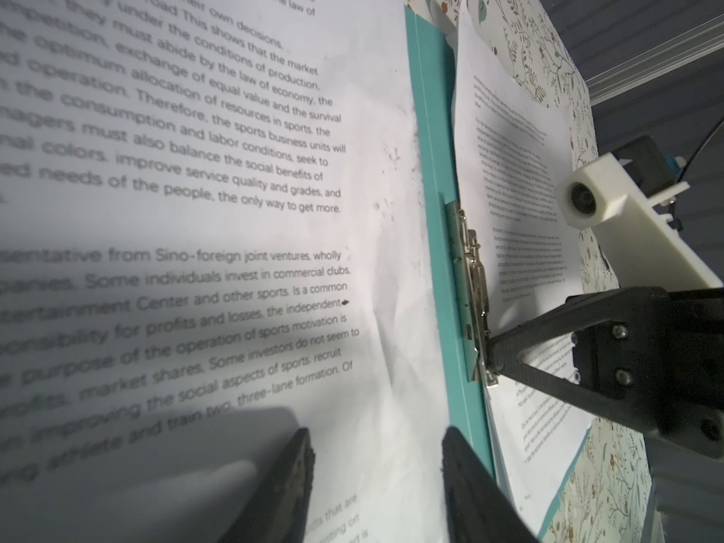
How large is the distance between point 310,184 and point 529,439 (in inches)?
8.19

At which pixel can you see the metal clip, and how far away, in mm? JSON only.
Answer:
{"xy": [471, 263], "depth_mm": 174}

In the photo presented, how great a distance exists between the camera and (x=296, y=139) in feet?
0.365

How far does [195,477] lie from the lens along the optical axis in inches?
3.08

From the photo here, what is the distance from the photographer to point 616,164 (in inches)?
6.38

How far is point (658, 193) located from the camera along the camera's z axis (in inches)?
6.24

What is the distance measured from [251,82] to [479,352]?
15.7cm

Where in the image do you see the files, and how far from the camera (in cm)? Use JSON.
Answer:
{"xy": [222, 188], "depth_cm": 9.2}

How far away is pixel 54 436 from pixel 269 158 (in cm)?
8.3

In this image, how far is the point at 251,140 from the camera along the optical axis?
0.328 feet

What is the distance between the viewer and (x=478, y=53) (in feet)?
0.734

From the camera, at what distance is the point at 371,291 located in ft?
0.402

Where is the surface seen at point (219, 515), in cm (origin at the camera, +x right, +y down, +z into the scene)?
(-3.7, 5.9, 8.1)

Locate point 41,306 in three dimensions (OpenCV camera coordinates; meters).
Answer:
(-0.065, 0.007, 0.065)

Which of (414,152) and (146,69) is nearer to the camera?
(146,69)

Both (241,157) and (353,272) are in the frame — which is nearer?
(241,157)

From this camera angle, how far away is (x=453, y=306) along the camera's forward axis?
0.164 metres

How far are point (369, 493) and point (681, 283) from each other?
0.599 feet

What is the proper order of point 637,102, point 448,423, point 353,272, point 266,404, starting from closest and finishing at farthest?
point 266,404
point 353,272
point 448,423
point 637,102
